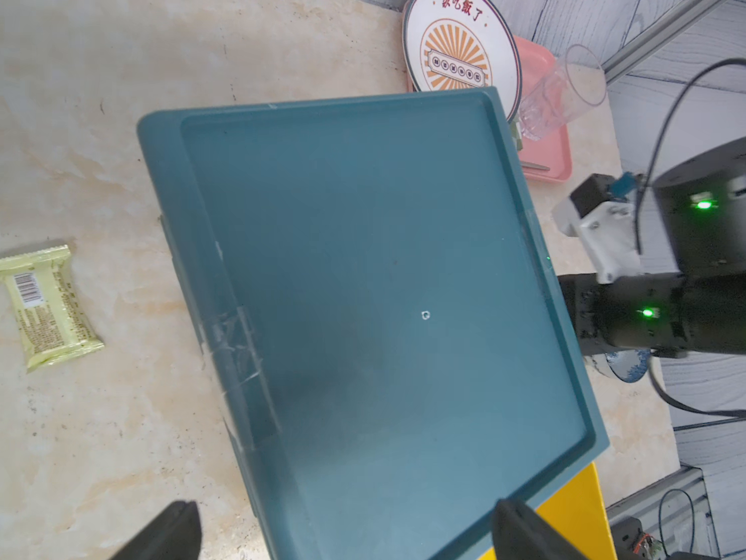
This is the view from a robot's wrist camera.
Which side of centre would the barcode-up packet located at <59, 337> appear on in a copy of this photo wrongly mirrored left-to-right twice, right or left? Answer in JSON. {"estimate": "left"}
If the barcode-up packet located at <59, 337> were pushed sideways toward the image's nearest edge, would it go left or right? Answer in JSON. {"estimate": "left"}
